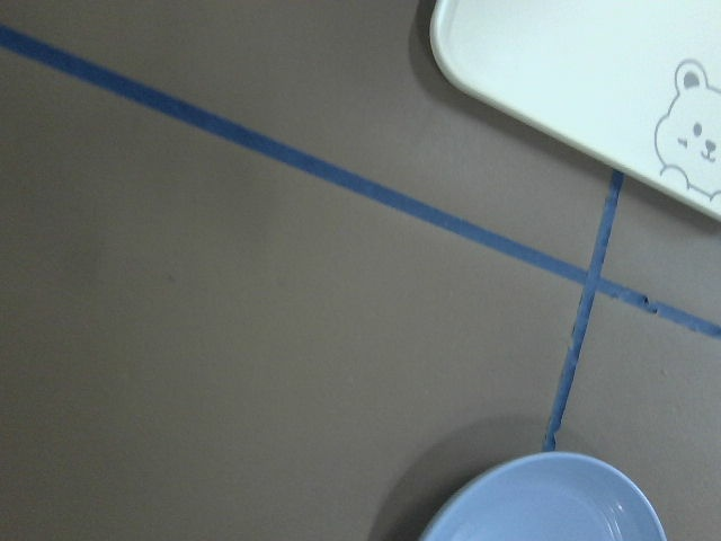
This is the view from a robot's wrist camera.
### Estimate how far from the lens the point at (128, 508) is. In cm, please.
about 26.2 centimeters

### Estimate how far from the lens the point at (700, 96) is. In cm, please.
about 36.7 centimeters

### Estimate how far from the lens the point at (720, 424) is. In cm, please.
about 38.4 centimeters

